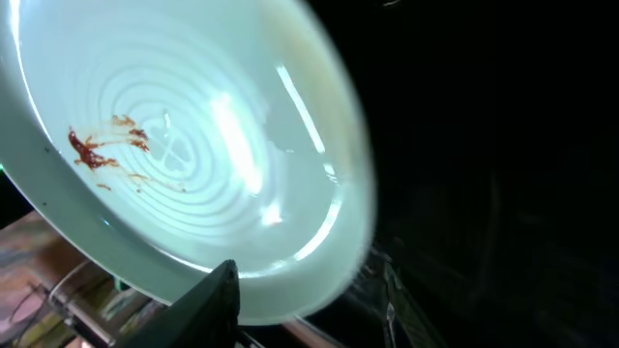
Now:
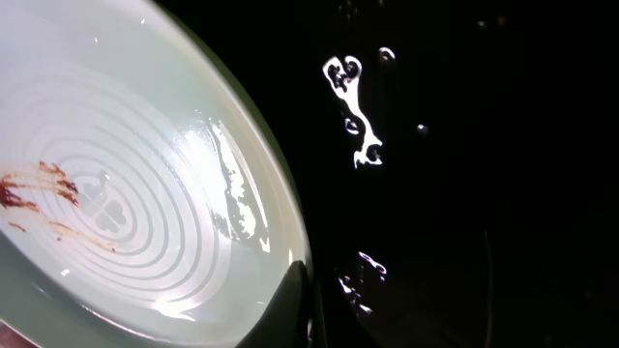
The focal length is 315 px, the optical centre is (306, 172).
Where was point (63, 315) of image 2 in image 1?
[83, 204]
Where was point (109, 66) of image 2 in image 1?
out of view
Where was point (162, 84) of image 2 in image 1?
out of view
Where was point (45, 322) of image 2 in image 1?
[68, 208]
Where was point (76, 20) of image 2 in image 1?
out of view
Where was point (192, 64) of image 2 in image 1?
out of view
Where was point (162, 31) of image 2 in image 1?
out of view
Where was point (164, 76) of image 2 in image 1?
out of view
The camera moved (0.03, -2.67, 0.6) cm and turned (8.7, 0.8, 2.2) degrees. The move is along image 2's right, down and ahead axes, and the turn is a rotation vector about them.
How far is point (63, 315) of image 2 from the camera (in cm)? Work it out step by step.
In image 1: (83, 204)
Lens distortion: small
With the camera's turn undone = (83, 204) rotated by (-8.7, -0.8, -2.2) degrees = (72, 263)
Parallax in y = 263 − 315 = -52 px
Pixels from centre = 263 − 172 = 91 px
Depth = (focal length × move down − pixels from centre × move ahead) ÷ parallax = (315 × (-2.67) − 91 × 0.6) ÷ (-52) = (-841.05 − 54.6) ÷ (-52) = -895.65 ÷ (-52) = 17.2 cm
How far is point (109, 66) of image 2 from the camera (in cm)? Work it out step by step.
In image 1: out of view, so can't triangulate
Depth by eye ≈ 10.3 cm
